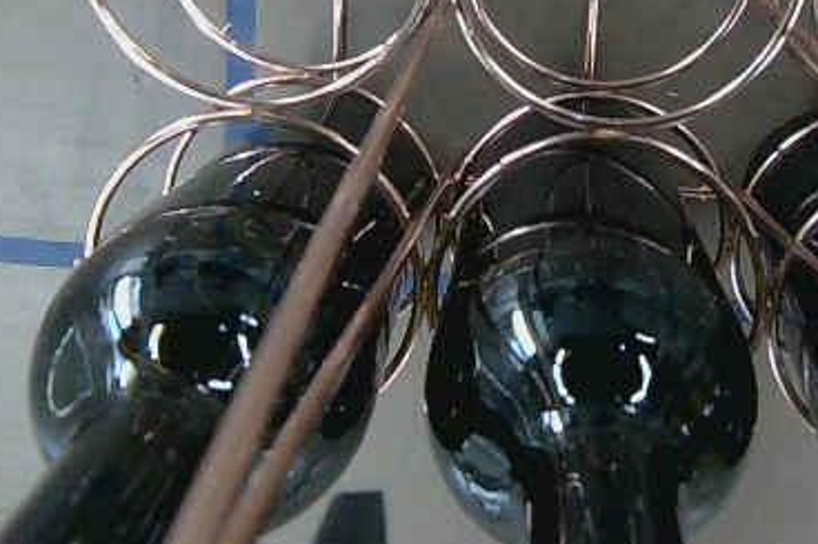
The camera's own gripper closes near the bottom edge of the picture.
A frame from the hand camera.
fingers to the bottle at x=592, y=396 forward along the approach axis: 0.029 m
